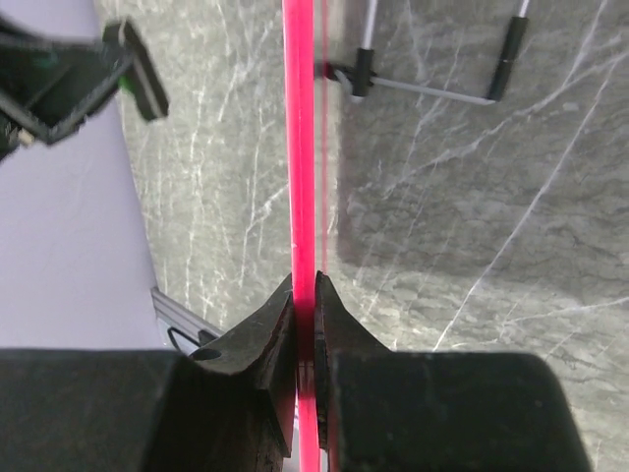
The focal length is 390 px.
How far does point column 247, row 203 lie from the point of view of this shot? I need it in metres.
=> 0.514 m.
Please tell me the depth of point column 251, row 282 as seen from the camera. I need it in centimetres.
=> 57.0 cm.
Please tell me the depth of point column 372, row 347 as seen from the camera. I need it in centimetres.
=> 7.9 cm.
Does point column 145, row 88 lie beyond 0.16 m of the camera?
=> Yes.
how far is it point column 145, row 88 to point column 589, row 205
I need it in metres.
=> 0.330 m.
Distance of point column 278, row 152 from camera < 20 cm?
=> No.
